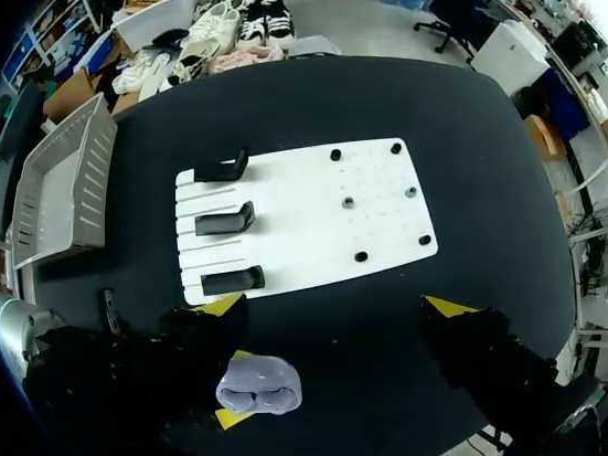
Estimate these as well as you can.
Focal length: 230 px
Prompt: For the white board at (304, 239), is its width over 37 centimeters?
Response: no

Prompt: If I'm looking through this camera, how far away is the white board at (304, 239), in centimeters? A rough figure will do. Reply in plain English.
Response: In camera coordinates, the white board at (304, 239) has a depth of 24 centimeters.

